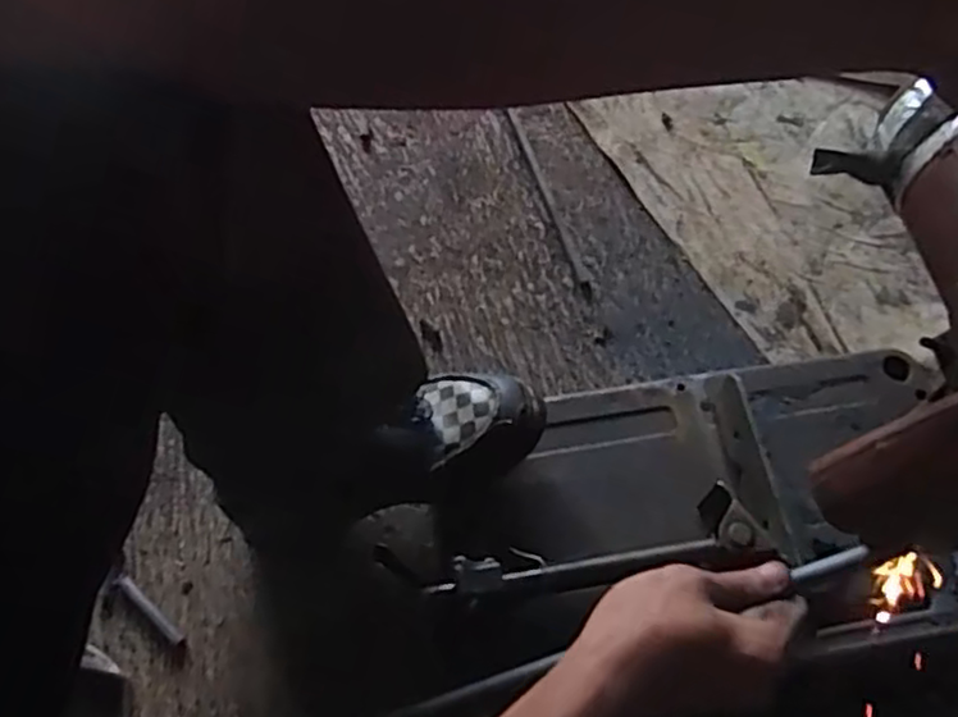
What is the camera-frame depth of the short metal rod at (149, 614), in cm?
68.4
